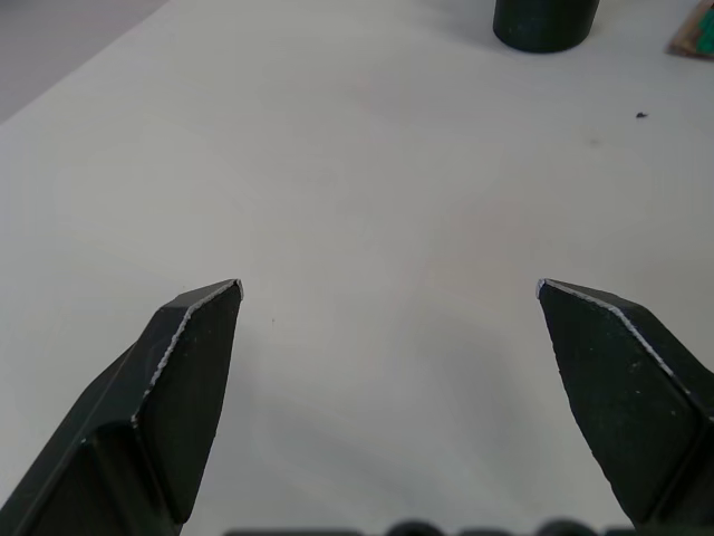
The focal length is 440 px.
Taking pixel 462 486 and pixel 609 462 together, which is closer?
pixel 609 462

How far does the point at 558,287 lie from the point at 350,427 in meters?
0.067

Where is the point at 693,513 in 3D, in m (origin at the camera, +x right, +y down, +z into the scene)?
(0.046, 0.033, 0.059)

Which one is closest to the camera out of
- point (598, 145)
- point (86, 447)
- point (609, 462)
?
point (86, 447)

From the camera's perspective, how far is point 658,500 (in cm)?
6.4

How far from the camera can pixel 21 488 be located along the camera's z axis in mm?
52

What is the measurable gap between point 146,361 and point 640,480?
3.07 inches

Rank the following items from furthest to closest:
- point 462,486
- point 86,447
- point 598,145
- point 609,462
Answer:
point 598,145 > point 462,486 > point 609,462 > point 86,447

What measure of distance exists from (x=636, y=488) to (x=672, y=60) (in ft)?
0.701

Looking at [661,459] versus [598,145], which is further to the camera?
[598,145]

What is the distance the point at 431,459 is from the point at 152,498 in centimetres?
7.2

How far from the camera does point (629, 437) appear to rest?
70mm

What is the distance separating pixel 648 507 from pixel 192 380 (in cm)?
7.4

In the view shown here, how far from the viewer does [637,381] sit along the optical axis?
68mm

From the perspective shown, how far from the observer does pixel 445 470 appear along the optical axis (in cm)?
10.9

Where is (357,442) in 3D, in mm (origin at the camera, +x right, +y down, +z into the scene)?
(1, 48, 121)

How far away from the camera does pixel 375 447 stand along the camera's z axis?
0.392 feet

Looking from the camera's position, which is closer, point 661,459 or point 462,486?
point 661,459

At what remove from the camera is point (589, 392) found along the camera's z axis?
8.1cm

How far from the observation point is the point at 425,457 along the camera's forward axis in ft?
0.373

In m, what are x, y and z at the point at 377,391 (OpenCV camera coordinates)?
(0.006, 0.036, 0.128)

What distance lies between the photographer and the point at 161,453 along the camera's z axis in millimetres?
62

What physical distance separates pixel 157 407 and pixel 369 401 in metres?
0.075
